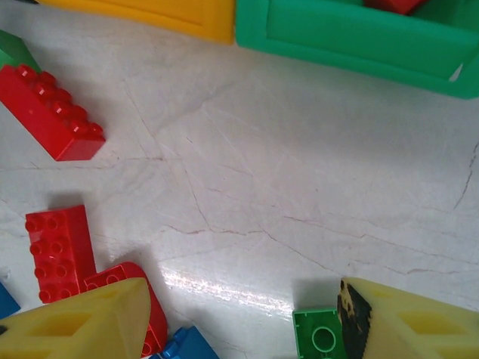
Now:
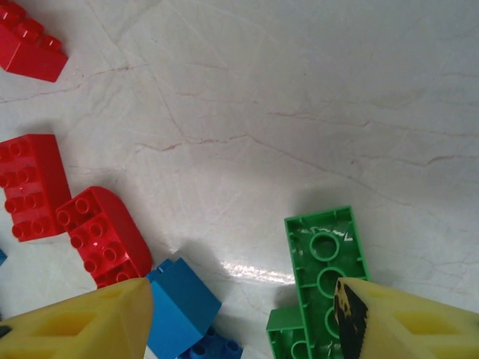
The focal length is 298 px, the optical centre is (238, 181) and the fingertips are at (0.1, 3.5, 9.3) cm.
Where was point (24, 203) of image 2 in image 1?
[54, 271]
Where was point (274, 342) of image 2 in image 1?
out of view
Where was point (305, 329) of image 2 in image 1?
out of view
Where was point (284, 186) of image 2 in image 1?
[291, 277]
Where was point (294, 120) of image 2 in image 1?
[304, 225]
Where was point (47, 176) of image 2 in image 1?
[77, 246]
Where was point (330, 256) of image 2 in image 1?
[328, 348]
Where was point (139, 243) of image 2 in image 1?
[158, 313]
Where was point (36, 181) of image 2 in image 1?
[68, 252]
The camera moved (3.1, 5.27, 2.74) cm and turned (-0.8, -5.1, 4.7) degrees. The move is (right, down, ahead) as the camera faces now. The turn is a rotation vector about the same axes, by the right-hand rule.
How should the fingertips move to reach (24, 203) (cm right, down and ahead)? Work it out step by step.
Match in image 1: (54, 271)
Lens distortion: small
With the camera's turn undone = (54, 271) rotated by (0.8, 5.1, -4.7) degrees = (97, 275)
Parallax in x = 97 - 24 = 73 px
Pixels from centre = 97 - 238 = -141 px
Depth = (focal length * move right - pixels from centre * move ahead) / parallax = (298 * 3.1 - (-141) * 2.74) / 73 = (923.8 - (-386.34)) / 73 = 1310.14 / 73 = 17.9 cm
Right of the camera = (x - centre x) * depth / focal length = (24 - 238) * 17.9 / 298 = -12.9 cm
Down from the camera = (y - centre y) * depth / focal length = (203 - 181) * 17.9 / 298 = 1.3 cm
From the fingertips = (right, down, depth) - fingertips = (-12.9, 1.3, 17.9) - (0.1, 3.5, 9.3) = (-13.0, -2.2, 8.6) cm
Between the fingers? no
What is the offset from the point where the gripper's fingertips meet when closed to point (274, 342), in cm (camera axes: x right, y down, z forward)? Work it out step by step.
Match in image 1: out of view, so can't triangulate
Depth ≈ 15.0 cm
Right of the camera = (x - centre x) * depth / focal length = (274 - 238) * 15.0 / 298 = 1.8 cm
Down from the camera = (y - centre y) * depth / focal length = (342 - 181) * 15.0 / 298 = 8.1 cm
From the fingertips = (right, down, depth) - fingertips = (1.8, 8.1, 15.0) - (0.1, 3.5, 9.3) = (1.7, 4.6, 5.7) cm
Between the fingers? no
